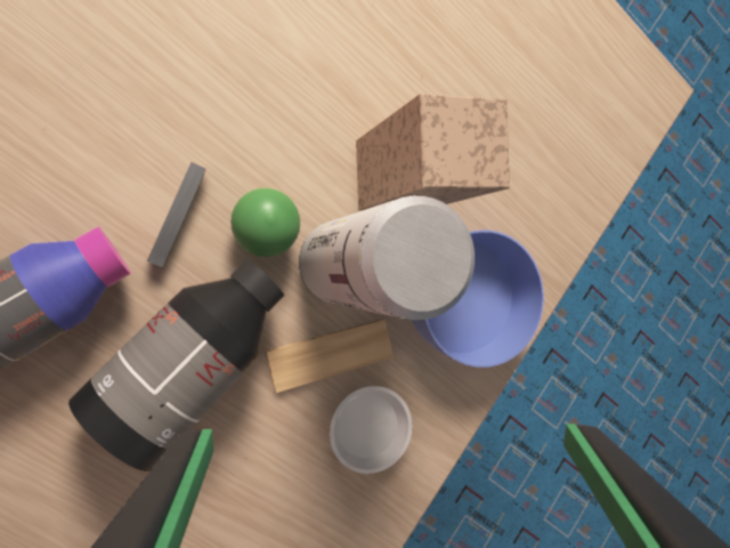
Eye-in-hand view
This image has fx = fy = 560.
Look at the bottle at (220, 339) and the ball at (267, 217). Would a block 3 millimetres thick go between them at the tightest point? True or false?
true
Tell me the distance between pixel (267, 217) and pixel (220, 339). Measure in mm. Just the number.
71
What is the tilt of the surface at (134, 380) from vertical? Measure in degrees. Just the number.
61
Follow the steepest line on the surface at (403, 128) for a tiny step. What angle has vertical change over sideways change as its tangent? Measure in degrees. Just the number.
90
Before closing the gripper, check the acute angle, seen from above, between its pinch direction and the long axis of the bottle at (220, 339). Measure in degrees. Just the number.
45
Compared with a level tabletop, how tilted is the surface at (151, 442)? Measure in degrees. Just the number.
31
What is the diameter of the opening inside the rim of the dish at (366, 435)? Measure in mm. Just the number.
51
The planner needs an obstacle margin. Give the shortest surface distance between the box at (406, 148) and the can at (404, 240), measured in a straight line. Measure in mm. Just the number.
11
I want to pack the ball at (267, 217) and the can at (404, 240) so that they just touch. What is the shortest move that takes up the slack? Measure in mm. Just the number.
7
